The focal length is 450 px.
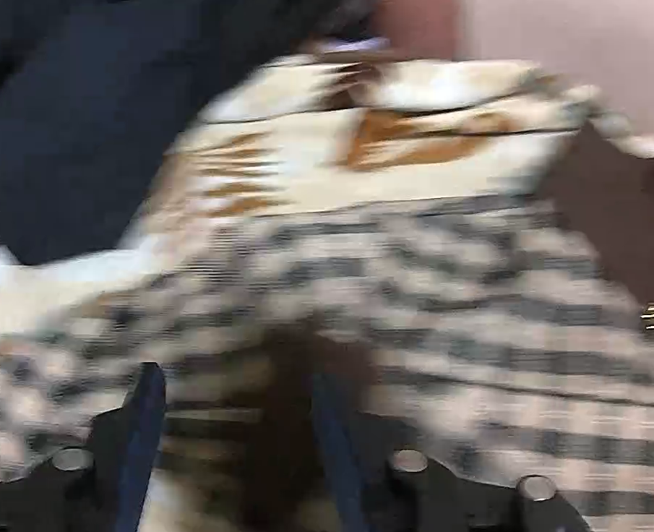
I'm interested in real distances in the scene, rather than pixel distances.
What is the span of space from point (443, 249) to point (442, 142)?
96 mm

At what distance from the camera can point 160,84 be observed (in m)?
0.300

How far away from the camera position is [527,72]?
0.319 meters

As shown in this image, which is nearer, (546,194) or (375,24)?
(546,194)

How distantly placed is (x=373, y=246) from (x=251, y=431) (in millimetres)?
124

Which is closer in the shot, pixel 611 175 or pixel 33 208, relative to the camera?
pixel 611 175

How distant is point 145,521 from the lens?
0.554 ft

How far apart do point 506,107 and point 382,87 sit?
0.099m

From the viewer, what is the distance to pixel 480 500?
74mm

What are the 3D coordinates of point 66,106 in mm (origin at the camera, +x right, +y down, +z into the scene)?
(-181, -116, 263)

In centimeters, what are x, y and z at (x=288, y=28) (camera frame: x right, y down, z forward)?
(-2.6, -21.2, 35.9)

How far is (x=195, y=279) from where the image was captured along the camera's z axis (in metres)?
0.250

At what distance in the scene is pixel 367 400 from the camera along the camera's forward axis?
0.197 m

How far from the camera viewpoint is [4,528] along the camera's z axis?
5.2 centimetres

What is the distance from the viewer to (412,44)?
36.6 cm

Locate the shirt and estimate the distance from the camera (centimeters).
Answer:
(533,376), 18.3 centimeters

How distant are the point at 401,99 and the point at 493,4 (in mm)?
132

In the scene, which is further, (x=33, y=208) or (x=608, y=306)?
(x=33, y=208)
